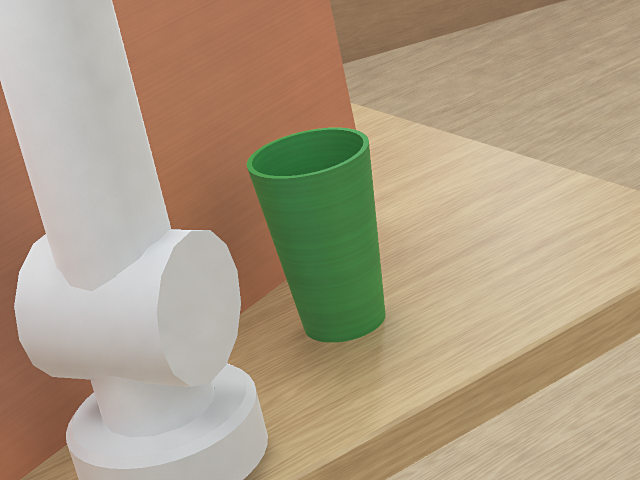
Operator: Is the camera more than 100 centimetres away from the point at (215,316)? Return a boolean.
Robot: false
Operator: Depth reading at the cup at (324,228)? Roughly is fine. Spell it out.
Robot: seventy-six centimetres
Operator: Between the point at (40,6) and the point at (242,200), which is nearer the lens?
Robot: the point at (40,6)
Operator: From the camera's point of view, is the point at (11,72) more than 90 centimetres away? Return a boolean.
Robot: false
Operator: Quick one: depth of the point at (162,411)? Roughly is fine. Spell it out.
Robot: sixty-eight centimetres
Operator: i need the depth for the point at (43,373)
Roughly is fine. Spell it out.
Robot: seventy-four centimetres
Operator: how far apart the cup at (324,228) and the point at (242,200)
Roughly is fine. Spell it out.
Robot: ten centimetres
Operator: Does the point at (61,448) sit beyond the 55 centimetres mark from the camera? Return a boolean.
Robot: true
